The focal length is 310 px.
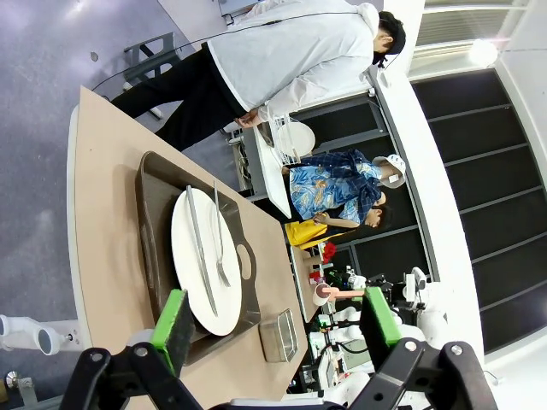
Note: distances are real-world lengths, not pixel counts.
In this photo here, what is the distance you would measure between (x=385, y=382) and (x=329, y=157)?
2.249 metres

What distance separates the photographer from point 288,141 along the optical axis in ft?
6.247

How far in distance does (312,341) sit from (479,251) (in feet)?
10.670

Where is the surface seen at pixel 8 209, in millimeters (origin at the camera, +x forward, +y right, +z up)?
(867, -996, 0)

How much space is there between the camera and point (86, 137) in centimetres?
31.0

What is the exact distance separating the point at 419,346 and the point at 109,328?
0.963 feet

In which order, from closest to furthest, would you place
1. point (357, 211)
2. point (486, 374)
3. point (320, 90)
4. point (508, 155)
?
point (320, 90), point (357, 211), point (486, 374), point (508, 155)

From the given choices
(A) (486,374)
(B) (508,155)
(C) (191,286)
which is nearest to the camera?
(C) (191,286)

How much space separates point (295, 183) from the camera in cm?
225.4

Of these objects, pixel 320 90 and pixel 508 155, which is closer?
pixel 320 90

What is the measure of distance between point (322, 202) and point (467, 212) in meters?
3.098

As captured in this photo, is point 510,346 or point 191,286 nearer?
point 191,286

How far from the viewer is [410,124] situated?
4393 mm

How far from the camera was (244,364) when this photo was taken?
1.922 feet

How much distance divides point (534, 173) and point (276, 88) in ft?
16.038

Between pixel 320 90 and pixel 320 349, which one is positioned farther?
pixel 320 349

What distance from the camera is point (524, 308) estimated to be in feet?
11.573

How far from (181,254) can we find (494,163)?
503.6 cm

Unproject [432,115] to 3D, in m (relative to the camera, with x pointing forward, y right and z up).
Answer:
(4.318, 2.516, 1.483)

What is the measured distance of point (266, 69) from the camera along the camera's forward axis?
3.456ft

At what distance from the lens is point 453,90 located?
425.0 centimetres

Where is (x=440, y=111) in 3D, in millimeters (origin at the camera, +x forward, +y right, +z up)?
(4282, 2669, 1561)

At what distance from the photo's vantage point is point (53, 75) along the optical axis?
3.918ft
